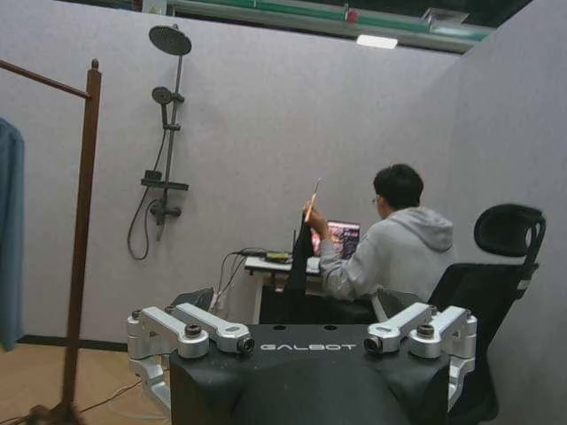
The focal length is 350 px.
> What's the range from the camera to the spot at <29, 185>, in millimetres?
2199
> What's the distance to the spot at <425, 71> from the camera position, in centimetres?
229.0
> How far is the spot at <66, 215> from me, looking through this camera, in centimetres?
221.7
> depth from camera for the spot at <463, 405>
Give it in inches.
45.3
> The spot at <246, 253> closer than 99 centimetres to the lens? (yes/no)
No
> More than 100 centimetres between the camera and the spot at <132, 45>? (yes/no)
Yes
